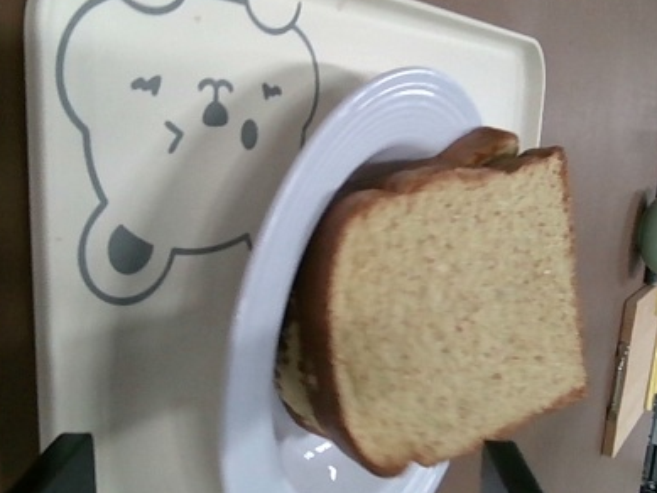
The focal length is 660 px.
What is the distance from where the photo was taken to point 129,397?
0.21 metres

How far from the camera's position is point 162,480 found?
0.757 ft

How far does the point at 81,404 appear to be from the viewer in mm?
196

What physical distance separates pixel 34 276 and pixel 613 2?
24.20 inches

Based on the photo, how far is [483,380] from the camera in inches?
10.25

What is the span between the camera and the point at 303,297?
22.3 centimetres

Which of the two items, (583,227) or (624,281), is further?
(624,281)

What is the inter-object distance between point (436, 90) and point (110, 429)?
0.576ft

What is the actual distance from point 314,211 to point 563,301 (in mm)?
131

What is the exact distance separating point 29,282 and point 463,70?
10.72 inches

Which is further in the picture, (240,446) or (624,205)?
(624,205)

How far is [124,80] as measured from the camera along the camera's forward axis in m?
0.19

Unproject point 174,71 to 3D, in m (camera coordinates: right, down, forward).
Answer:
(-0.048, -0.055, 0.204)

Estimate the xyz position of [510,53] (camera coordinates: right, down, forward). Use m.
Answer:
(0.119, -0.126, 0.422)

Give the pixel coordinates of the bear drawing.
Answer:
[183,157]

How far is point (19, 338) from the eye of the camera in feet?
0.59

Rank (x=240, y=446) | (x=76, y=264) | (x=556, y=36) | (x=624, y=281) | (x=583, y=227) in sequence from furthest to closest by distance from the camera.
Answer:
(x=624, y=281) → (x=583, y=227) → (x=556, y=36) → (x=240, y=446) → (x=76, y=264)

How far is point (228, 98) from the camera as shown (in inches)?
8.88
